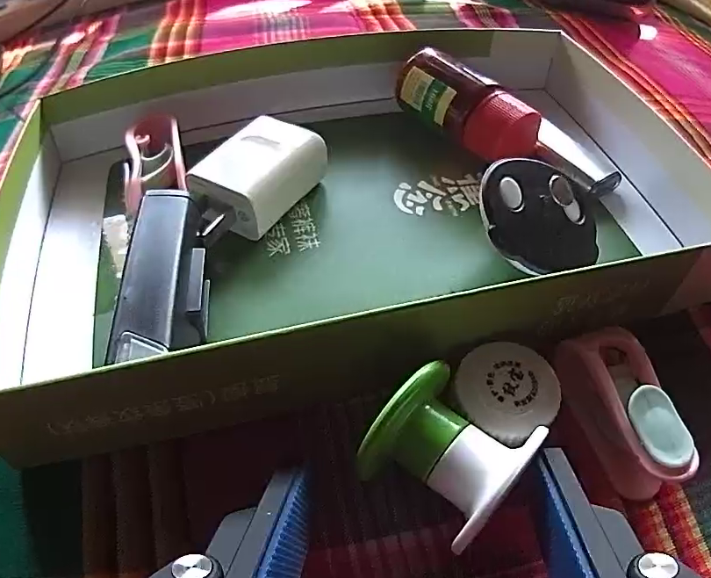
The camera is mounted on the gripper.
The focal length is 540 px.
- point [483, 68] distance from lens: 238 mm.
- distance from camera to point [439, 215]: 188 mm.
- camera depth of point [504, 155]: 192 mm.
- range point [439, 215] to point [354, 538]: 114 mm.
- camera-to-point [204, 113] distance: 219 mm.
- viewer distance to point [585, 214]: 169 mm.
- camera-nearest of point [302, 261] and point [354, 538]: Point [354, 538].
